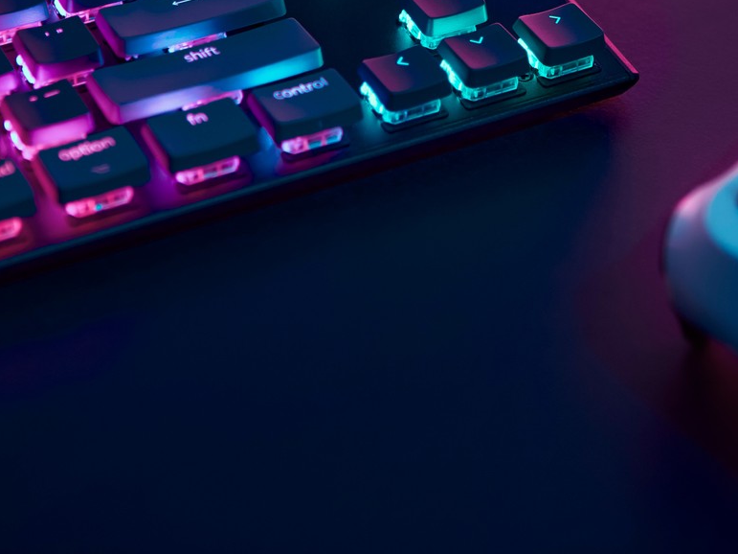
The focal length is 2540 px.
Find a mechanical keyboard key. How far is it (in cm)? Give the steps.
Position in the image: (205, 71)
Opposite edges: (97, 99), (318, 43)
Apparent size = sqrt((318 - 97)^2 + (99 - 43)^2) = 228 px
Real size ≈ 4.8 cm
Distance from the camera = focal length * real size / apparent size = 2540 * 4.8 / 228 = 53.5 cm
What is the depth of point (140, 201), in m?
0.516
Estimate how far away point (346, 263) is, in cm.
51.9
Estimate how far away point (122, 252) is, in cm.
52.1
